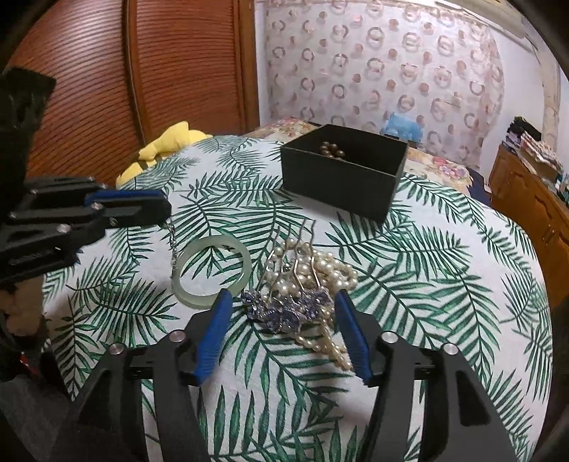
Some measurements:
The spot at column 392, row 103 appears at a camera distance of 1507 mm.
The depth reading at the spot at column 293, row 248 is 193 mm.
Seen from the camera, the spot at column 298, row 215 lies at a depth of 228 mm.
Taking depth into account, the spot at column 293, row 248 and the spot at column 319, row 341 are 86 mm apart.
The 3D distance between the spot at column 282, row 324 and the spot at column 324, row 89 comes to 2202 mm.
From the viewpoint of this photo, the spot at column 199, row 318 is 89 mm away.
